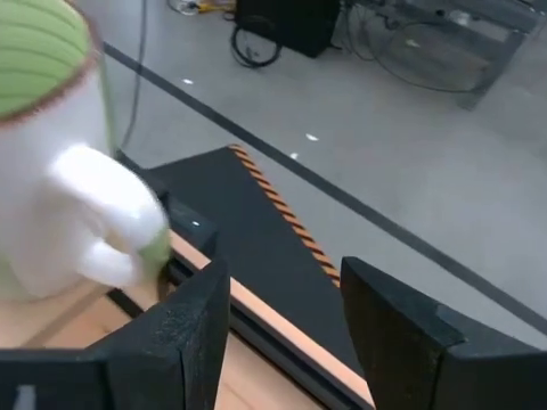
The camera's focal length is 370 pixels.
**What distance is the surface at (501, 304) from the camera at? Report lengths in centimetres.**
Maybe 149.5cm.

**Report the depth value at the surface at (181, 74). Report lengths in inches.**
Looks like 82.4in.

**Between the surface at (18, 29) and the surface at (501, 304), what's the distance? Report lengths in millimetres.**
My estimate is 1754mm.

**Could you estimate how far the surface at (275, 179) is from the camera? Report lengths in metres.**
Close to 1.700m.

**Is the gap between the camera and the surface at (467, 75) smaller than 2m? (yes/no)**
No.

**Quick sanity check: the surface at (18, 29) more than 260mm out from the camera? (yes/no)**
No.

